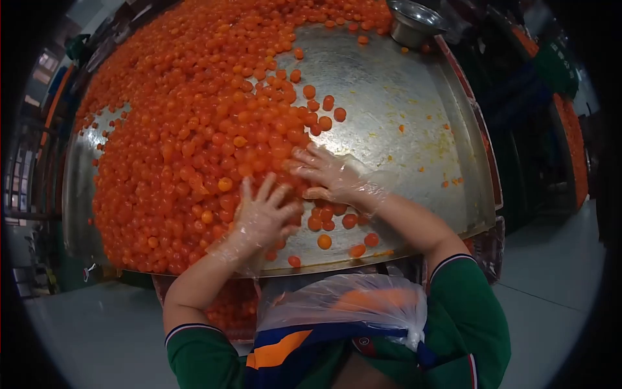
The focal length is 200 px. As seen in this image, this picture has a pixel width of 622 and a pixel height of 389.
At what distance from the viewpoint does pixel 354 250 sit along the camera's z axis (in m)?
0.401

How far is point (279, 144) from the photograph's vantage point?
1.261 ft

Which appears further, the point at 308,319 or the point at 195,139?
the point at 195,139

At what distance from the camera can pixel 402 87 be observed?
44.3 centimetres

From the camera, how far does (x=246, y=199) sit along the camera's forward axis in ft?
1.219

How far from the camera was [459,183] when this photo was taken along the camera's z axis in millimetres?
411

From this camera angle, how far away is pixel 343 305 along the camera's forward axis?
0.203 m

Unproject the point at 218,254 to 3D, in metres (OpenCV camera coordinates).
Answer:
(-0.157, 0.102, 0.315)

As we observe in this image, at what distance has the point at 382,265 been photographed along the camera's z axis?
42.8 cm

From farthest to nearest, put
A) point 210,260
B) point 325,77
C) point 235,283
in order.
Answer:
point 235,283, point 325,77, point 210,260

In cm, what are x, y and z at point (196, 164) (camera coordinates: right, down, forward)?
(-24.7, -7.0, 38.6)

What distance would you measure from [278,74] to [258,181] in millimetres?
289

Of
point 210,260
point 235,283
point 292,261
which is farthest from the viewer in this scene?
point 235,283

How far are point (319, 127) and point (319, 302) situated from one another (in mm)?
362

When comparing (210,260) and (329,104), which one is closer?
(210,260)

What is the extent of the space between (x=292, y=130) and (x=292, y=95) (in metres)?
0.109

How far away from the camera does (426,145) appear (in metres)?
0.427

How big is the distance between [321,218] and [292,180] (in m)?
0.101

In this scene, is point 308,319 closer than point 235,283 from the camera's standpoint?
Yes

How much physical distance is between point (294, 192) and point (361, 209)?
0.455 feet

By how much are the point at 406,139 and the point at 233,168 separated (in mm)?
411

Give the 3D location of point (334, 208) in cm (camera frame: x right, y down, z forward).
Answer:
(5.5, 2.4, 40.9)

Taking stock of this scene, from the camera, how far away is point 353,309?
0.191m
